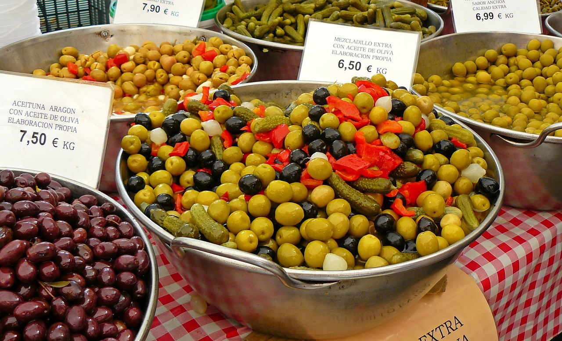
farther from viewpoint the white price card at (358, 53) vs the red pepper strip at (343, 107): the white price card
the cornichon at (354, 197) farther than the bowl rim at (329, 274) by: 11.0 cm
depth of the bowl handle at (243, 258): 55.3 cm
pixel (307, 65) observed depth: 93.0 cm
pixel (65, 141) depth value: 72.5 cm
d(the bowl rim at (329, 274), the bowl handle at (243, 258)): 7.5 cm
